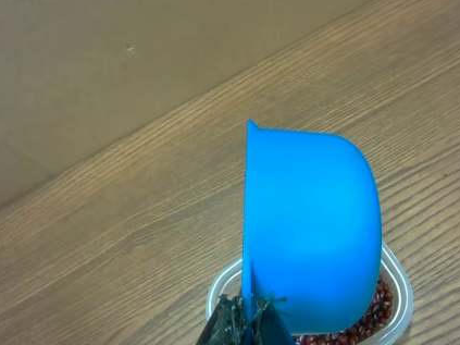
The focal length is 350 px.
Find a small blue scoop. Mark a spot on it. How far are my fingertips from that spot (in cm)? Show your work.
Where the fingertips would meet: pixel (253, 320), depth ≈ 9.5 cm
Small blue scoop: pixel (312, 216), depth ≈ 9.9 cm
Forward = object depth - fingertip depth = 9.9 - 9.5 = 0.4 cm
Right of the fingertips ≈ 1.6 cm
Down from the fingertips ≈ -2.8 cm
Straight-line distance = sqrt(forward^2 + right^2 + down^2) = sqrt(0.4^2 + 1.6^2 + (-2.8)^2) = 3.2 cm
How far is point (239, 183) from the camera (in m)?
0.43
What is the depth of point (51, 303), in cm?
41.8
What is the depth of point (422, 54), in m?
0.45
